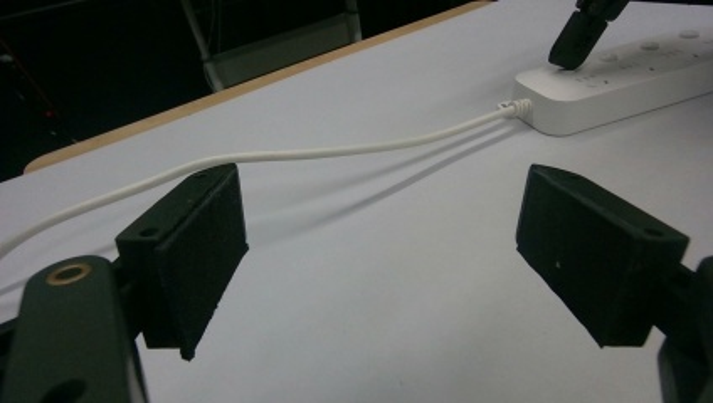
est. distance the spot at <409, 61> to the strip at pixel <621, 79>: 10.1 inches
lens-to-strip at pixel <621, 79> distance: 11.2 inches
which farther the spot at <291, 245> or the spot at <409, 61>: the spot at <409, 61>
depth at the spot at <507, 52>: 17.8 inches
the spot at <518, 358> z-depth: 6.4 inches
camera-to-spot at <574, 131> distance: 11.4 inches
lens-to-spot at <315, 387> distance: 6.5 inches
